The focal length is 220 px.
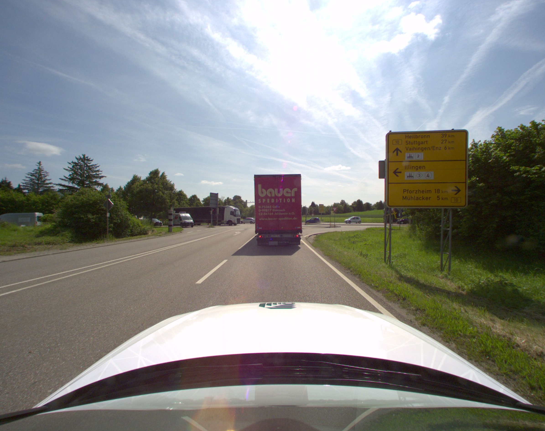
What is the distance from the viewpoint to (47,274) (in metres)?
6.42

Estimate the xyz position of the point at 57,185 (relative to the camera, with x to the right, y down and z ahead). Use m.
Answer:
(-50.53, -6.95, 52.46)

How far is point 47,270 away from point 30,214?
3702cm

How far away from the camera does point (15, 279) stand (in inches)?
228

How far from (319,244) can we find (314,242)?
1638mm

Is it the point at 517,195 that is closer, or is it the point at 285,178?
the point at 517,195

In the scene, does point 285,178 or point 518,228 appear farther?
point 285,178

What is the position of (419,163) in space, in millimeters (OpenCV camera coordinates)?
(4864, -1688, 7292)

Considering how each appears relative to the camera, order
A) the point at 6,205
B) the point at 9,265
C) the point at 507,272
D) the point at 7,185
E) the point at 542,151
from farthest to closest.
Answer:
the point at 7,185 > the point at 6,205 > the point at 9,265 > the point at 542,151 > the point at 507,272

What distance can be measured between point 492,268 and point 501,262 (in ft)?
2.08

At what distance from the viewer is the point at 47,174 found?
53.9m

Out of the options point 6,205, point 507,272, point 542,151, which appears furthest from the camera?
point 6,205

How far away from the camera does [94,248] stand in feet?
39.9

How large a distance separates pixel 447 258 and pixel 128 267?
11377 mm

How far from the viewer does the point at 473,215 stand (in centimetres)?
842

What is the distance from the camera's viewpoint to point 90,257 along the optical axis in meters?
9.39

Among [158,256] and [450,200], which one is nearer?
[450,200]

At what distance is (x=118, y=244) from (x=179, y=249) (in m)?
5.47

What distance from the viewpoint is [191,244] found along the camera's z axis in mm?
13546

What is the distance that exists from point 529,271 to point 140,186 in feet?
139

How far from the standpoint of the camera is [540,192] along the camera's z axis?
736 centimetres

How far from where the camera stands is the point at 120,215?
2159cm

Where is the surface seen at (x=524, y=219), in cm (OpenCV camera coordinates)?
(824, 12, 718)
